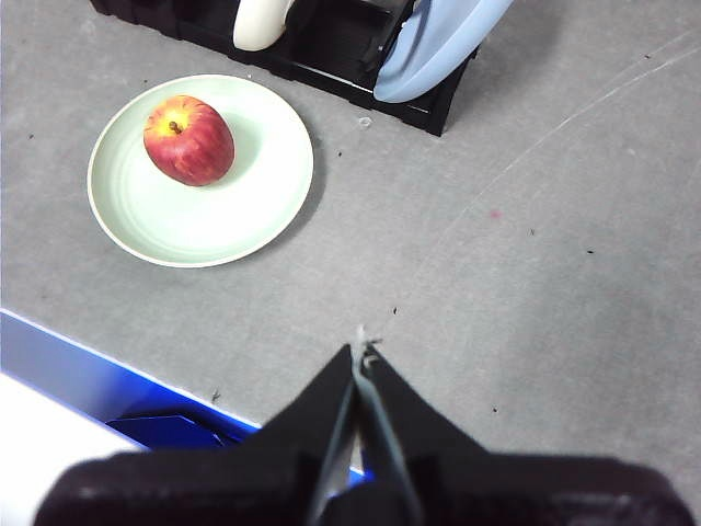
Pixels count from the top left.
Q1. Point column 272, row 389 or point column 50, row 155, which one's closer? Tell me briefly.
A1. Point column 272, row 389 is closer.

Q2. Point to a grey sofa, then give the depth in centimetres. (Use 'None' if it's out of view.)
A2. None

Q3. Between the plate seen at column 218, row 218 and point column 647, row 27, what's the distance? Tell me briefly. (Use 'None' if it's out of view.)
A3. Just about 50.2 cm.

